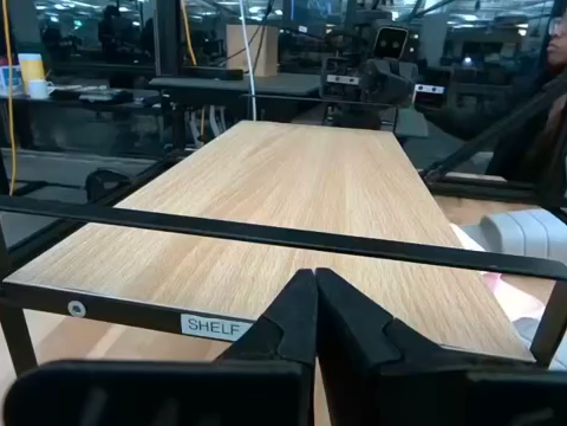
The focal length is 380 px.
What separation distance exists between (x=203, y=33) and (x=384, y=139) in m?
1.105

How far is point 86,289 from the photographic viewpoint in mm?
153

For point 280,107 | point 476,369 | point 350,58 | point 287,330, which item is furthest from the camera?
point 280,107

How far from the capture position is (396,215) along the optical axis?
240mm

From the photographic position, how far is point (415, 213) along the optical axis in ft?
0.808

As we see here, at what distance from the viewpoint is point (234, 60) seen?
1.240 m

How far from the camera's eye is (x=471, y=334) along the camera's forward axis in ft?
0.462

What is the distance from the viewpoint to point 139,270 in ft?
0.549

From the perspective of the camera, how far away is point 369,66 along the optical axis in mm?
518

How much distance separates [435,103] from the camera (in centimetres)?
58.6

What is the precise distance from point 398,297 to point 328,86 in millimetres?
433

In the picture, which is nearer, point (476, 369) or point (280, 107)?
point (476, 369)

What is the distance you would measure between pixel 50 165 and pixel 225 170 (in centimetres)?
365.7

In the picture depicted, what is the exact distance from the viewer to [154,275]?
164 millimetres

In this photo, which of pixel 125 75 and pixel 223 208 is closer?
pixel 223 208

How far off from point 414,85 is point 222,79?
2.587ft

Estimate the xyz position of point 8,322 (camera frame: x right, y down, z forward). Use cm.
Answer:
(-11.7, 4.7, 15.7)

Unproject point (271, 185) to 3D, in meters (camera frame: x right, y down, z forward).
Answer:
(-0.009, -0.020, 0.281)

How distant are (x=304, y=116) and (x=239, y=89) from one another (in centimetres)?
20.1

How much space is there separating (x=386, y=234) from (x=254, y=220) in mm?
75

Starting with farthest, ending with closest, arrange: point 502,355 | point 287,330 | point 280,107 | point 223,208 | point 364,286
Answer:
point 280,107 > point 223,208 > point 364,286 > point 502,355 > point 287,330

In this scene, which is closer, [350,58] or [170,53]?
[350,58]

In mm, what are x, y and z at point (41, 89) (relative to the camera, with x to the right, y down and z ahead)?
(-1313, -671, 2020)
